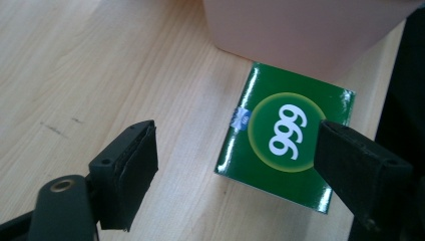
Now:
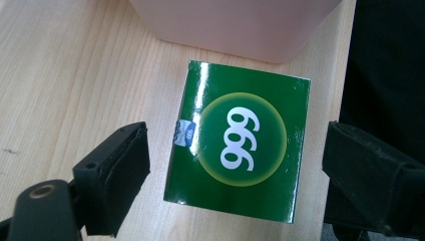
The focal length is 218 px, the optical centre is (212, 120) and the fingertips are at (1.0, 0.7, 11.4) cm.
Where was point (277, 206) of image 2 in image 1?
[314, 195]
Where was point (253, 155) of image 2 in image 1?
[298, 146]
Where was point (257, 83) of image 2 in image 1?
[308, 88]
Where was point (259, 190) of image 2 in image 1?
[299, 177]
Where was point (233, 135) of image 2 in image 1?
[282, 126]
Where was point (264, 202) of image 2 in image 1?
[302, 189]
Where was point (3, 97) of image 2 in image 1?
[81, 76]
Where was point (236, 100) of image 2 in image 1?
[288, 99]
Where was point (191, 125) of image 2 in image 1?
[248, 112]
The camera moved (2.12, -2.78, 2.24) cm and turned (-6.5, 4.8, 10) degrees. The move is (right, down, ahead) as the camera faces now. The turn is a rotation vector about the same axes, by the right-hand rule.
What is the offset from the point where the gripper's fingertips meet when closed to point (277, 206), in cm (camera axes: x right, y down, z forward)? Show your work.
In image 1: (314, 195)
Lens distortion: small
Corrected for the turn = (314, 195) rotated by (6.5, -4.8, -10) degrees = (299, 150)
Disparity in y = 150 − 206 = -56 px
Pixels from centre = 150 − 120 = 30 px
Depth = (focal length × move down − pixels from centre × move ahead) / disparity = (218 × (-2.78) − 30 × 2.24) / (-56) = (-606.04 − 67.2) / (-56) = -673.24 / (-56) = 12.0 cm
Right of the camera = (x − centre x) × depth / focal length = (277 − 212) × 12.0 / 218 = 3.6 cm
Down from the camera = (y − centre y) × depth / focal length = (206 − 120) × 12.0 / 218 = 4.7 cm
From the fingertips = (right, down, depth) − fingertips = (3.6, 4.7, 12.0) − (1.0, 0.7, 11.4) = (2.6, 4.0, 0.6) cm
Between the fingers? no
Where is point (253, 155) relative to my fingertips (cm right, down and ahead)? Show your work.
In image 1: (298, 146)
Lens distortion: small
Corrected for the turn = (298, 146) rotated by (6.5, -4.8, -10) degrees = (278, 108)
Disparity in y = 108 − 155 = -47 px
Pixels from centre = 108 − 120 = -12 px
Depth = (focal length × move down − pixels from centre × move ahead) / disparity = (218 × (-2.78) − (-12) × 2.24) / (-47) = (-606.04 − (-26.88)) / (-47) = -579.16 / (-47) = 12.3 cm
Right of the camera = (x − centre x) × depth / focal length = (253 − 212) × 12.3 / 218 = 2.3 cm
Down from the camera = (y − centre y) × depth / focal length = (155 − 120) × 12.3 / 218 = 2.0 cm
From the fingertips = (right, down, depth) − fingertips = (2.3, 2.0, 12.3) − (1.0, 0.7, 11.4) = (1.3, 1.3, 0.9) cm
Between the fingers? maybe
